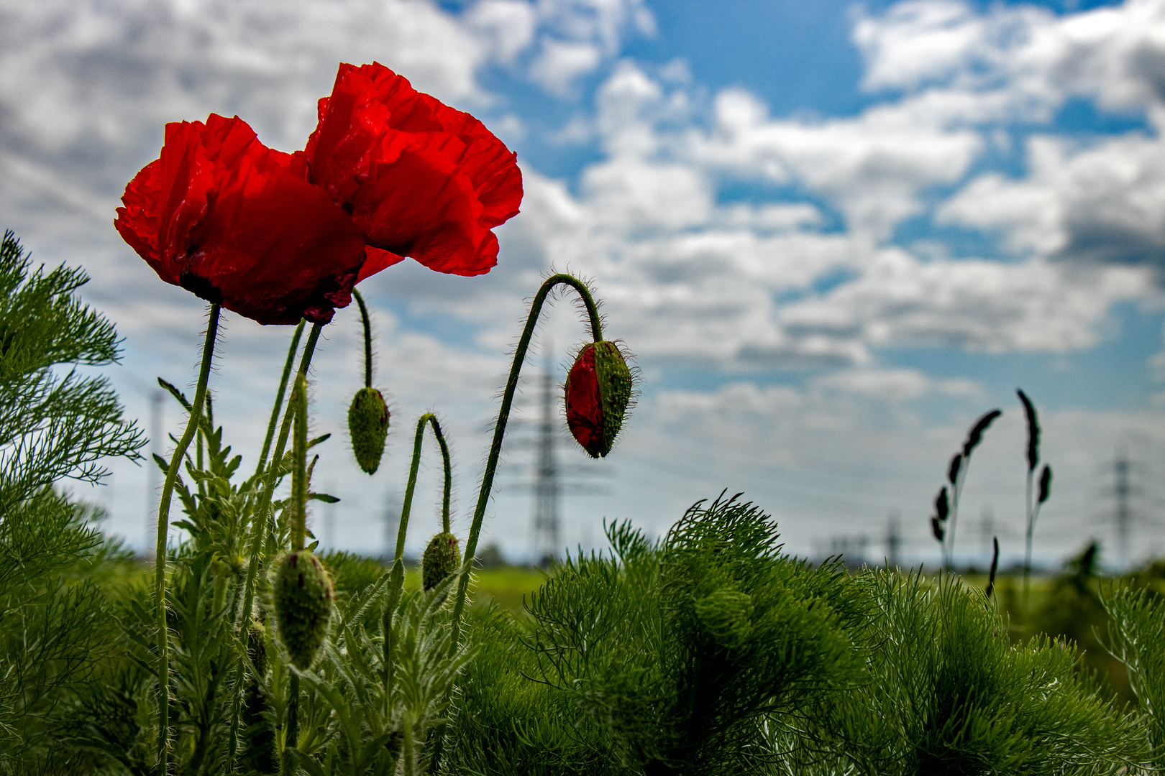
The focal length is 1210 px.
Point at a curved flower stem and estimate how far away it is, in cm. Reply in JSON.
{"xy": [505, 417], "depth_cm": 24.9}
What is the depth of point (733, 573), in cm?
24.9
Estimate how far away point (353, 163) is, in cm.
23.7
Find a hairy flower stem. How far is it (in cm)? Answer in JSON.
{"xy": [298, 465], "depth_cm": 21.9}
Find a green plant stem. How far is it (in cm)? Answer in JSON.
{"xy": [252, 575], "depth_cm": 24.9}
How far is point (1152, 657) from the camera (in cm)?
32.9
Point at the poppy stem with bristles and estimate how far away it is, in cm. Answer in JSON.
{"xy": [275, 458], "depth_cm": 25.1}
